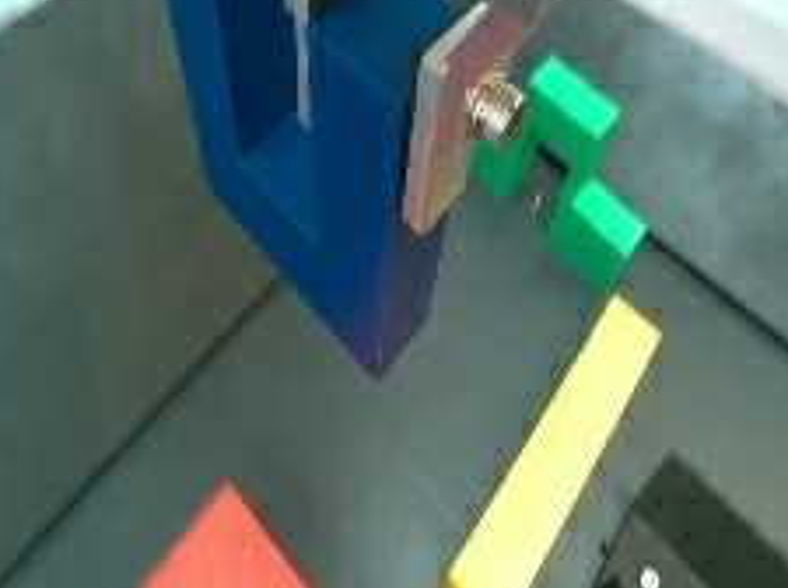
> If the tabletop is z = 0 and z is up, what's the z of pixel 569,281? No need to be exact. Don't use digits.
zero centimetres
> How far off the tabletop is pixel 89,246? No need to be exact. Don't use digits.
eight centimetres
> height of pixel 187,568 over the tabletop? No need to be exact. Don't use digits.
five centimetres
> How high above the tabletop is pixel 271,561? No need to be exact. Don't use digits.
five centimetres
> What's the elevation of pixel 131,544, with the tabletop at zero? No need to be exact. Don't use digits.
zero centimetres
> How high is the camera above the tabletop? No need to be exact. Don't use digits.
thirty-seven centimetres
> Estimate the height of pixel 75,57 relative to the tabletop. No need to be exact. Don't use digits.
fourteen centimetres
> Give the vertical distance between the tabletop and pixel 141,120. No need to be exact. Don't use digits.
eleven centimetres
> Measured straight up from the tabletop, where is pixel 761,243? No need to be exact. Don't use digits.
three centimetres
